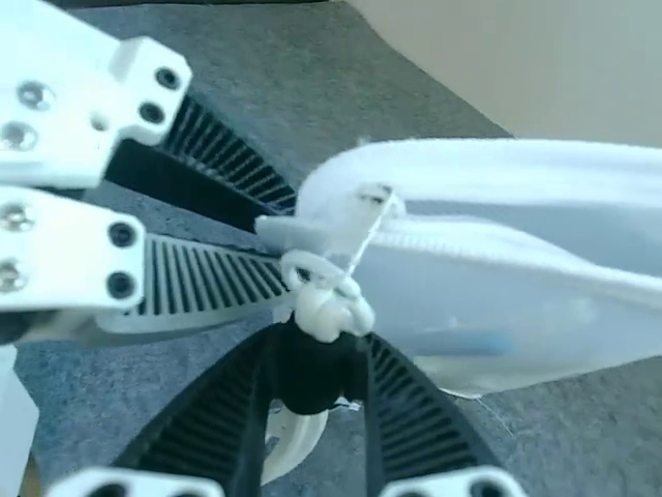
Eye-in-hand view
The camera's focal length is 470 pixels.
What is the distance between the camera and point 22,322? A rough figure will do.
9cm or so.
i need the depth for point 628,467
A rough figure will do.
About 27cm from the camera.
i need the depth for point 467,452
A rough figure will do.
The depth is 8cm.
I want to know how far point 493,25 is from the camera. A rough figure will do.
Close to 51cm.
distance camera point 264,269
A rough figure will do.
Maybe 12cm.
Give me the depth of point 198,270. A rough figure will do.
The camera is 11cm from point 198,270.
